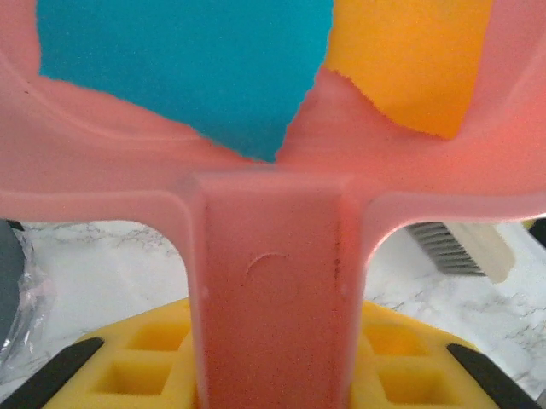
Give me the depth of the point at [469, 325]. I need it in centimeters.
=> 42.8 centimeters.
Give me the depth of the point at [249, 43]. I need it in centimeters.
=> 6.5 centimeters.
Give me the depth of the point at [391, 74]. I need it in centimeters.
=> 6.8 centimeters.
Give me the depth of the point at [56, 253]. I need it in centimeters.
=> 30.8 centimeters.
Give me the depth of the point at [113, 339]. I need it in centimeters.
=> 6.6 centimeters.
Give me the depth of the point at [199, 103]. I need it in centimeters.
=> 6.8 centimeters.
